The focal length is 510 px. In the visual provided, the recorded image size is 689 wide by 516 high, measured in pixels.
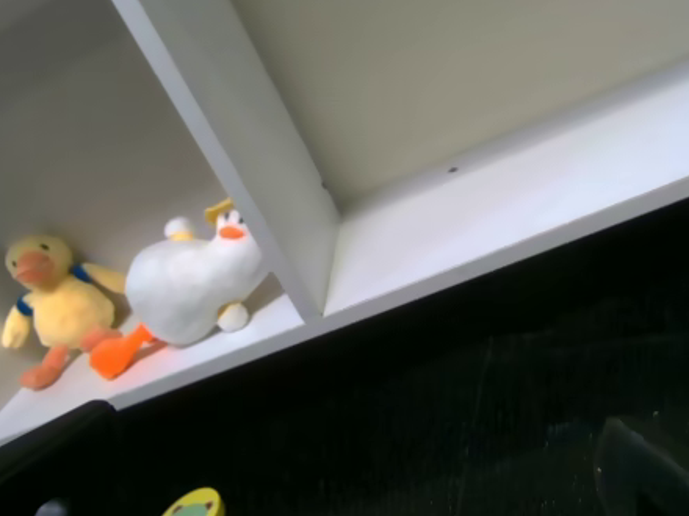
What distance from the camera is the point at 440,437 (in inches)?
12.48

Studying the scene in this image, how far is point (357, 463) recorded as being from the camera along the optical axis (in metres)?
0.33

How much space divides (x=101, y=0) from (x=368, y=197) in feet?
0.88

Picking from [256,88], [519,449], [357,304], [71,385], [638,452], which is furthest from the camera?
[71,385]

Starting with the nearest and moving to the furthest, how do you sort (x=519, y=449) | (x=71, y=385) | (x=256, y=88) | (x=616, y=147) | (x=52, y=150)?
(x=519, y=449)
(x=616, y=147)
(x=256, y=88)
(x=71, y=385)
(x=52, y=150)

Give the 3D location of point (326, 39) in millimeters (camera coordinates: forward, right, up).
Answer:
(435, -15, 185)

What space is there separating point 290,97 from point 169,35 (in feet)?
0.62

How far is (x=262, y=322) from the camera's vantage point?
0.36 meters

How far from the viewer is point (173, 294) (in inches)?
13.91

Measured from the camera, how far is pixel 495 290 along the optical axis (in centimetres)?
42.0

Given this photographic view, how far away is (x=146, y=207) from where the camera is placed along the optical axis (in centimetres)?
47.2

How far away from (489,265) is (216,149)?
0.17 meters

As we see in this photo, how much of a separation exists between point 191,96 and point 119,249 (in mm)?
267

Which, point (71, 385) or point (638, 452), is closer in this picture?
point (638, 452)

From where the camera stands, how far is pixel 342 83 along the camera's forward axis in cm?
45.1

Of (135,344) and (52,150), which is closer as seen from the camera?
(135,344)

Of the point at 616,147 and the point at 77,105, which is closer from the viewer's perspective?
the point at 616,147

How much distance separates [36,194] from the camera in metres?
0.47

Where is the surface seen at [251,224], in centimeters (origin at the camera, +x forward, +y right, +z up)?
(29.9, -5.3, 1.9)

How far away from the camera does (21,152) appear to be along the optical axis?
45.3cm

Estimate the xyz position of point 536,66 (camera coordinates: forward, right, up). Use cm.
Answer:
(44.2, 16.9, 16.9)

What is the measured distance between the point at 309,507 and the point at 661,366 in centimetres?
22.6

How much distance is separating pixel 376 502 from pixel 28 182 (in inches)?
15.84
